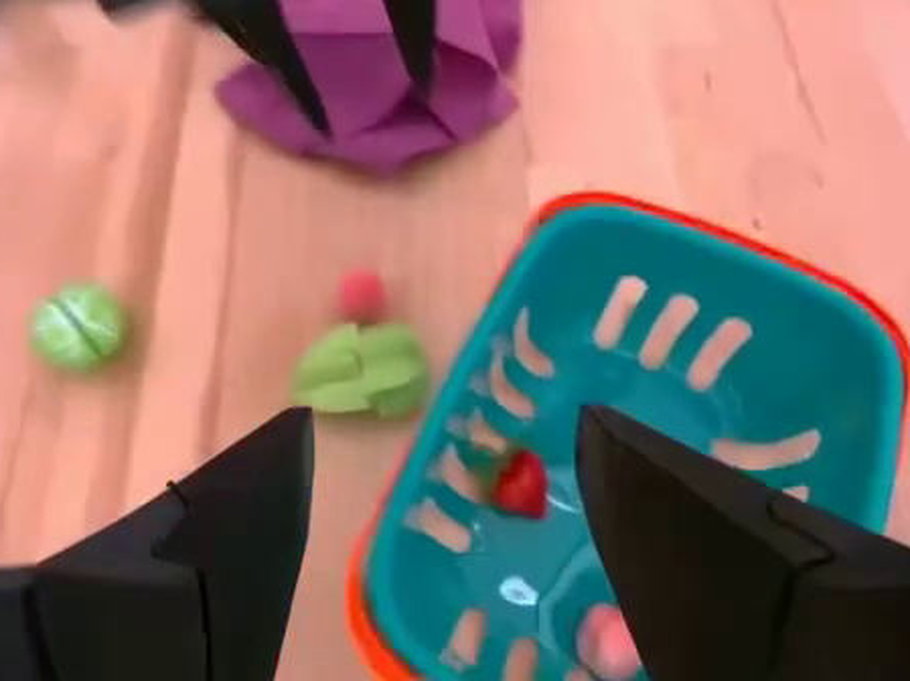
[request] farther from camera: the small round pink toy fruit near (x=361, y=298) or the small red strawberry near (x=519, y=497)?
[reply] the small round pink toy fruit
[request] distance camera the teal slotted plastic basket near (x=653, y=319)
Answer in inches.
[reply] about 13.6 in
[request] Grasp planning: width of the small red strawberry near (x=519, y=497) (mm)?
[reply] about 25 mm
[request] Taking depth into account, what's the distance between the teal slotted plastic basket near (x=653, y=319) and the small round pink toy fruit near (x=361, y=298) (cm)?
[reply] about 15.8 cm
